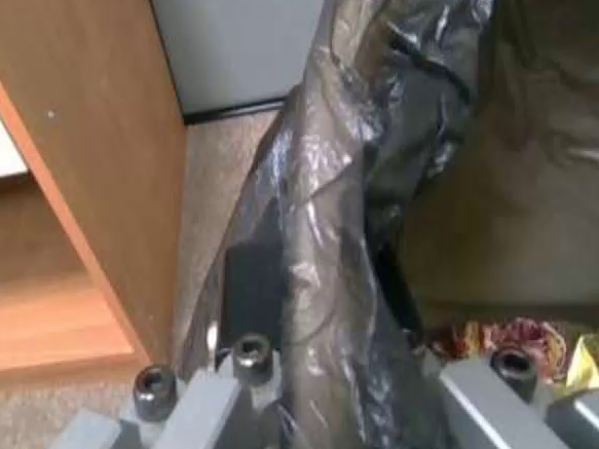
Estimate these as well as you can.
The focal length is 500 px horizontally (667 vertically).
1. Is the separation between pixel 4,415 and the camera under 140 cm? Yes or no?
Yes
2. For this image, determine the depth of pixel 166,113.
64.7 cm
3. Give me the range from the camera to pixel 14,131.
32.8 cm
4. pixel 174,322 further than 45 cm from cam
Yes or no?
Yes
